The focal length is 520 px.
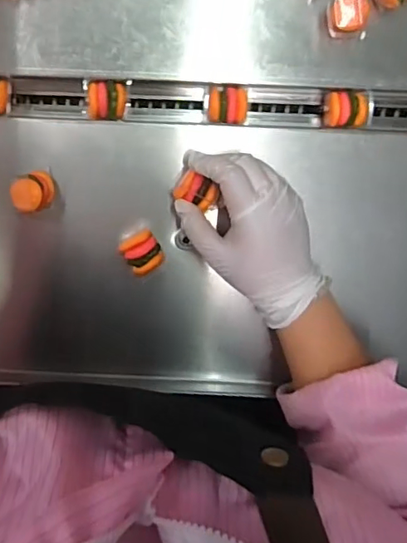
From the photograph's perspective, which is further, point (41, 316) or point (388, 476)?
point (41, 316)

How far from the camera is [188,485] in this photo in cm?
29.3

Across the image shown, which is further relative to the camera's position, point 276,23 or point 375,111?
point 375,111

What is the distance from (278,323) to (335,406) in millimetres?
69

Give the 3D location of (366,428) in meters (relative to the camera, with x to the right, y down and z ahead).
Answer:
(0.115, 0.110, 0.415)

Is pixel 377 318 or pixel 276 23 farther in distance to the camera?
pixel 377 318

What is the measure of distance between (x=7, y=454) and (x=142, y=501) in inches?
2.81

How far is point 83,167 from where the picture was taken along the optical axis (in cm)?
44.2

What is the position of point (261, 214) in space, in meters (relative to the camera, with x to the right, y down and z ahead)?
(0.042, -0.044, 0.399)

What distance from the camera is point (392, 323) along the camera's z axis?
50.2cm

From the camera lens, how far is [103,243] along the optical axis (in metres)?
0.461

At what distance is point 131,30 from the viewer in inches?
16.16

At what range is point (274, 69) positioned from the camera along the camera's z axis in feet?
1.446

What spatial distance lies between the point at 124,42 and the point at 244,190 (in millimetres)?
162

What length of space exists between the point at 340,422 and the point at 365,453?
2.8 centimetres

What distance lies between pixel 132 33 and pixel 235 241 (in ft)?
0.630

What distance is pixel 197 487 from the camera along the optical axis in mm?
294

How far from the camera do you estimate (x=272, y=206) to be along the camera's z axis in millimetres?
402

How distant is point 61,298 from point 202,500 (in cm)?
25.1

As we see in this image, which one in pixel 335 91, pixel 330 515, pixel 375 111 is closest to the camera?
pixel 330 515

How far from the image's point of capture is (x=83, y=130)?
0.436 meters

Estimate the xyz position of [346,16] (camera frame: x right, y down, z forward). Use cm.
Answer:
(11.3, -20.2, 40.7)

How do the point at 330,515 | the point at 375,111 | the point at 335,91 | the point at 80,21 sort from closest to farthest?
the point at 330,515, the point at 80,21, the point at 335,91, the point at 375,111
